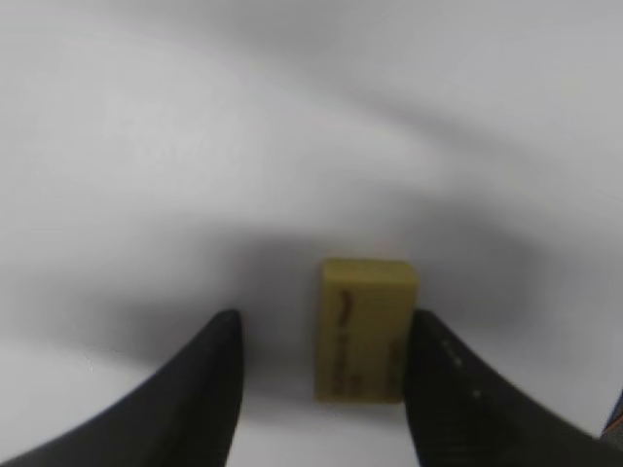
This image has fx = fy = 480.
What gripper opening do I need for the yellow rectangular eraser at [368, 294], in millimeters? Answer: 20 millimeters
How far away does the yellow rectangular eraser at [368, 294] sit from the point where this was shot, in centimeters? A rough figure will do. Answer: 10 centimeters
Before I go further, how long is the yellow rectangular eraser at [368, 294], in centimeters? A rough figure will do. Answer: 3 centimeters
